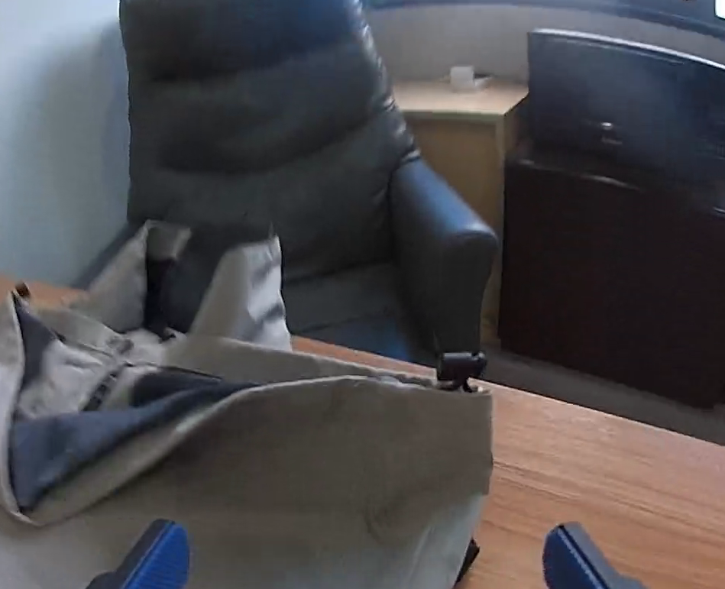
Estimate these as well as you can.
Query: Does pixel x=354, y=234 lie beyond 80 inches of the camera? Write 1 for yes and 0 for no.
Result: 0
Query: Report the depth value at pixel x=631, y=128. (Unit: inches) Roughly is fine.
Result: About 36 inches.
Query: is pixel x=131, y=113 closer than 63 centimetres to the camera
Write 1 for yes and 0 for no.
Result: 0
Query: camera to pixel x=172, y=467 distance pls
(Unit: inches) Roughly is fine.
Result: Pixel x=172, y=467 sits about 8 inches away.
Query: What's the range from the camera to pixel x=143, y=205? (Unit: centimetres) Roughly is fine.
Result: Roughly 98 centimetres.
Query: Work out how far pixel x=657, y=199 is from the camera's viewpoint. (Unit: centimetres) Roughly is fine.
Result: Roughly 86 centimetres from the viewpoint.
